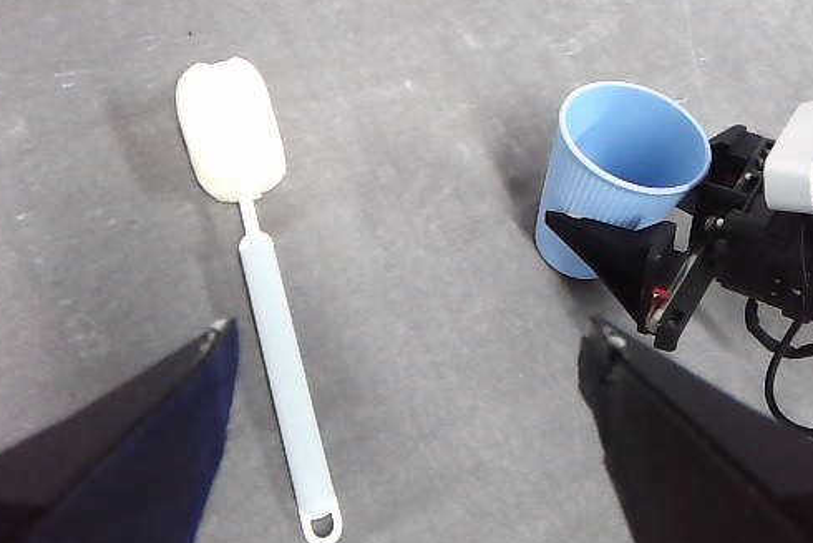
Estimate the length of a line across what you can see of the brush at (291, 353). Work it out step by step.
Real span ≈ 26.9 cm
Edges: (211, 63), (341, 530)
Span in the image = √((341 - 211)² + (530 - 63)²) = 485 px
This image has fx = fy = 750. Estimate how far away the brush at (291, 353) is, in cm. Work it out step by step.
Depth = focal length × real span / span in the image = 750 × 26.9 / 485 = 41.6 cm
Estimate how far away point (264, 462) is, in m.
0.384
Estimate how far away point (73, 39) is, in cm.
51.2
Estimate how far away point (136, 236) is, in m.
0.440
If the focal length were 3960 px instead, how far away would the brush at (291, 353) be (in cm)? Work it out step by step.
Depth = focal length × real span / span in the image = 3960 × 26.9 / 485 = 219.6 cm
